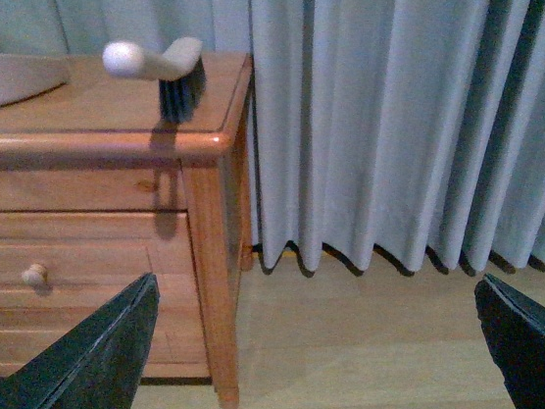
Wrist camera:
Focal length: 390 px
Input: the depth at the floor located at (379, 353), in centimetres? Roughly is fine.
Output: 77 cm
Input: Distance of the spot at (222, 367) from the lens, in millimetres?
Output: 574 mm
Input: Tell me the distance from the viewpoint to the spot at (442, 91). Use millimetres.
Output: 698 mm
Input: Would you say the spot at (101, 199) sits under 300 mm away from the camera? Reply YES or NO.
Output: NO
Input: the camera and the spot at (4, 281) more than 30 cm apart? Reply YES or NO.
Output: YES
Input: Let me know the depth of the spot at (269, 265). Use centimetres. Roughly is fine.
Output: 95 cm
